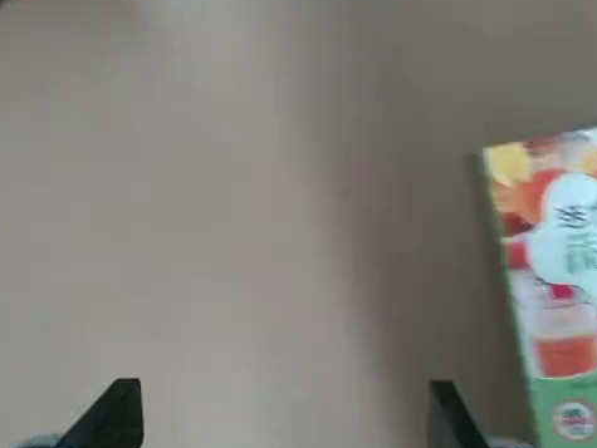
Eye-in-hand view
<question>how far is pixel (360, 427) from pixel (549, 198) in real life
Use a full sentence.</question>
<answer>The distance from pixel (549, 198) to pixel (360, 427) is 231 millimeters.</answer>
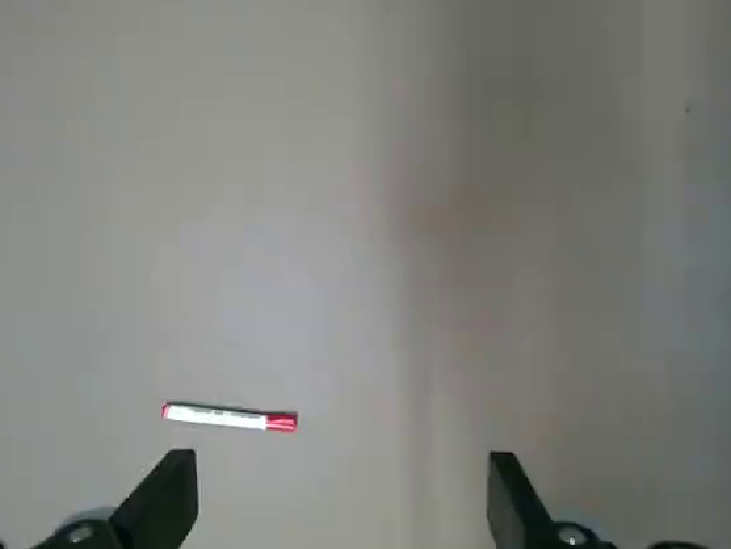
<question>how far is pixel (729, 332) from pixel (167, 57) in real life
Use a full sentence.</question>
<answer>The distance from pixel (167, 57) to pixel (729, 332) is 638 millimeters.</answer>
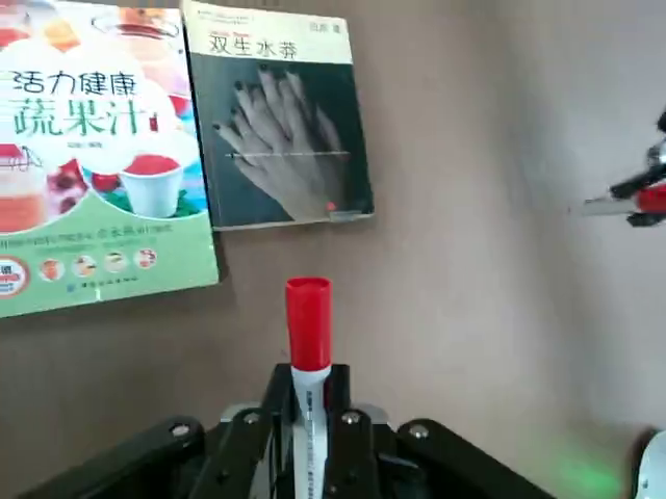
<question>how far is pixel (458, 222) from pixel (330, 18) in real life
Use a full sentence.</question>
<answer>The distance from pixel (330, 18) to pixel (458, 222) is 262 millimeters.</answer>
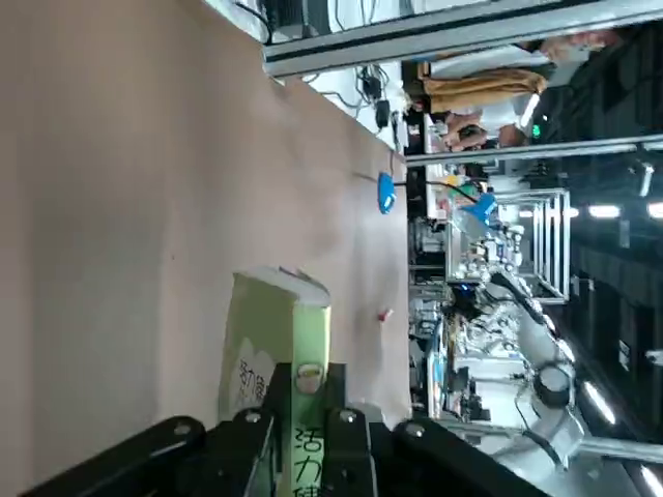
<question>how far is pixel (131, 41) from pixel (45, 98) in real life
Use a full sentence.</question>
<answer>The distance from pixel (45, 98) to pixel (131, 41) is 115 millimeters.</answer>
